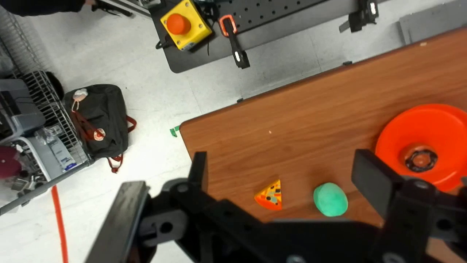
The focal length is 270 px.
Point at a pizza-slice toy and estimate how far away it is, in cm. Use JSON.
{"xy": [268, 198], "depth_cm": 59.8}
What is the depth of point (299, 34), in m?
1.264
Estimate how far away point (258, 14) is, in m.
0.557
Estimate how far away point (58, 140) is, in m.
1.394
